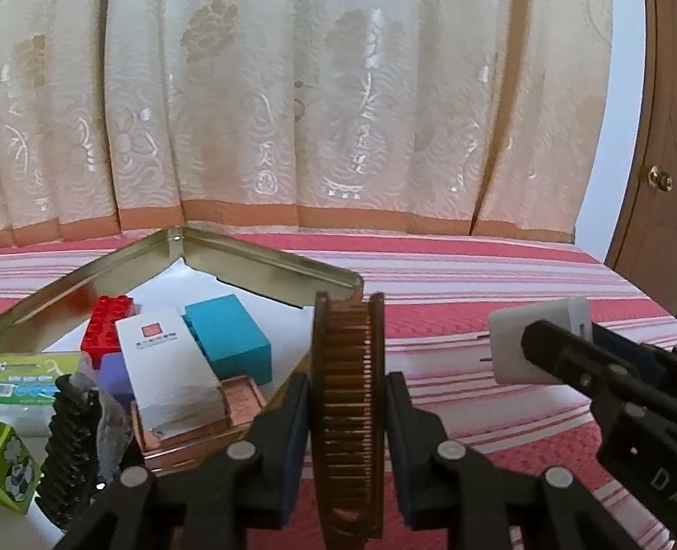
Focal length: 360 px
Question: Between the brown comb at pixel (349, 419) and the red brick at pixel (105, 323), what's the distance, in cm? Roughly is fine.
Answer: Roughly 20 centimetres.

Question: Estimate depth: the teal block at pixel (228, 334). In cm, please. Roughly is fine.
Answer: Roughly 21 centimetres.

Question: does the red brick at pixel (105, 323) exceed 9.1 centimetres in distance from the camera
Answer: Yes.

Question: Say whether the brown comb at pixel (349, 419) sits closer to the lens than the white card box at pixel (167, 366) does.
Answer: Yes.

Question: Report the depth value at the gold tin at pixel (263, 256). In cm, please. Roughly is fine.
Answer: Roughly 29 centimetres.

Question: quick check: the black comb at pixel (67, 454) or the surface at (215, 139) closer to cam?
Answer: The black comb at pixel (67, 454).

